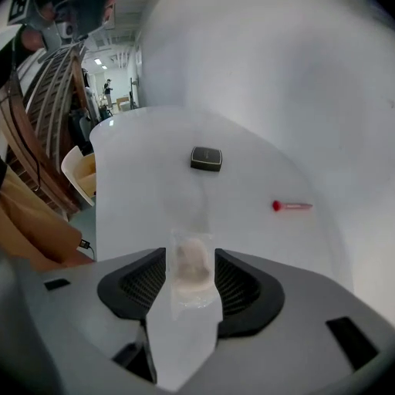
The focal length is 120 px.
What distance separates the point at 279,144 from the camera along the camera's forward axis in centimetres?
34.7

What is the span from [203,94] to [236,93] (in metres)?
0.269

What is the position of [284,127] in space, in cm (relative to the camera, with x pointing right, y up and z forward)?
(29.3, 23.1, 30.6)

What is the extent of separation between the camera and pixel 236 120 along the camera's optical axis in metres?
0.464

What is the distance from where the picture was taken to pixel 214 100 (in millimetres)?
513

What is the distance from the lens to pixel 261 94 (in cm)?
30.9

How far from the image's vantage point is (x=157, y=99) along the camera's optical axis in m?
1.253

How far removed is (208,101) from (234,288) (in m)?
0.780

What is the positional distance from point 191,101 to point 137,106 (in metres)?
3.481

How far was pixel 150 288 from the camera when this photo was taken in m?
0.071

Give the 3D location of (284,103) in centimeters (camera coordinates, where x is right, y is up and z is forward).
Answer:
(28.5, 30.0, 26.1)

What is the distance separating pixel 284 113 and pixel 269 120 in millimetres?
61

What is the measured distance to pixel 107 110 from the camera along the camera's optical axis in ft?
7.670

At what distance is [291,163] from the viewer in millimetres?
332

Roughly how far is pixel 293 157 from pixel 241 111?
0.290 m

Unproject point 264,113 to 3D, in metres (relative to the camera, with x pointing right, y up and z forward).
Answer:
(0.251, 0.304, 0.340)

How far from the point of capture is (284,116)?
0.288m
